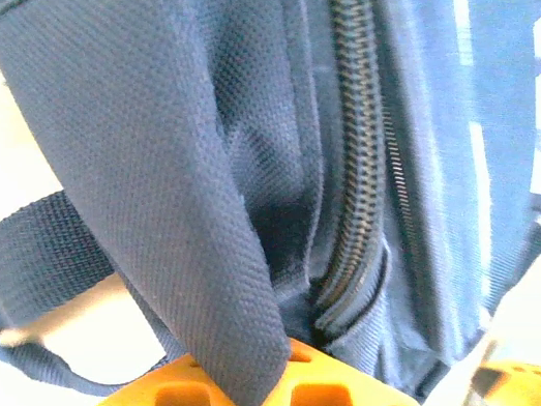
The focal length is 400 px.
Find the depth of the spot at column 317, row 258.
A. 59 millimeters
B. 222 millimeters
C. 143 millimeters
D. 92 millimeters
D.
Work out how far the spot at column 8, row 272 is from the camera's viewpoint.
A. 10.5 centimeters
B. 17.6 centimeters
A.
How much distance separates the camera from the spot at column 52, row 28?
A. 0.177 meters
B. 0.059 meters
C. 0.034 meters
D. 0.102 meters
B.
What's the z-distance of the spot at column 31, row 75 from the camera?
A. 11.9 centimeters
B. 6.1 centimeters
B.
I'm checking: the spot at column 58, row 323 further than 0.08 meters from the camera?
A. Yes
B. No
A.
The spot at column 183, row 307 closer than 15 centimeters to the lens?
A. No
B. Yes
B.
